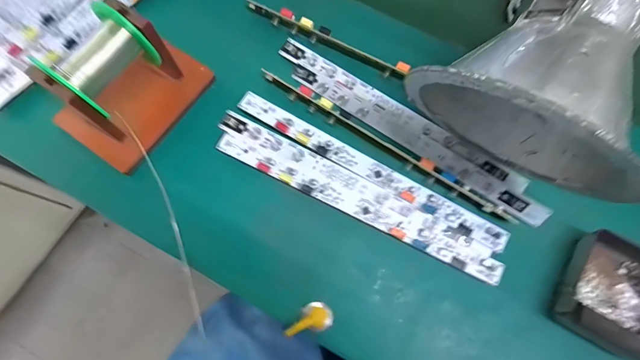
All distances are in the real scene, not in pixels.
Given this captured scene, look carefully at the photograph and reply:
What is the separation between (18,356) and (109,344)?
0.803 feet

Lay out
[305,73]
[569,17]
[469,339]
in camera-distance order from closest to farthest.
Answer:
[569,17]
[469,339]
[305,73]

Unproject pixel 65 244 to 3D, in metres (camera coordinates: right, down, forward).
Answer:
(-0.750, 0.191, 1.019)

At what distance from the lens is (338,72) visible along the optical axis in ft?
1.221

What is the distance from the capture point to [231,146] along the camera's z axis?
13.75 inches

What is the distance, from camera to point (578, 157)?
0.281 metres

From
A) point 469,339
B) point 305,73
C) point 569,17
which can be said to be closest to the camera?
point 569,17

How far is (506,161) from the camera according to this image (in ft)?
1.079

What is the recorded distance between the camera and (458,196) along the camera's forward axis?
337 mm

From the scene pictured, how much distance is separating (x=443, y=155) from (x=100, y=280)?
103.7cm

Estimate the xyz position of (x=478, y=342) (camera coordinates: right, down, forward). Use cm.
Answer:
(14.0, 14.4, 30.7)

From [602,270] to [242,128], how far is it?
374 millimetres

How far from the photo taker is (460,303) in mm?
317

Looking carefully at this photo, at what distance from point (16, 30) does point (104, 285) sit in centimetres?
81.6

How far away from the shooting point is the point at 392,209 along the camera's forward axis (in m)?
0.333

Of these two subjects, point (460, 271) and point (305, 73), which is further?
point (305, 73)

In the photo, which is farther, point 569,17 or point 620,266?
point 620,266

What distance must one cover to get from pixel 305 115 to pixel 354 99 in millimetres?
55

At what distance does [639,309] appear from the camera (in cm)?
30.9

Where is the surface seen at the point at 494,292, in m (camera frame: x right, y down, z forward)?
(0.162, 0.105, 0.321)

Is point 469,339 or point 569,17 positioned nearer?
point 569,17

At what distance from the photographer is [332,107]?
0.354m

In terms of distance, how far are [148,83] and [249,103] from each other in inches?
3.98
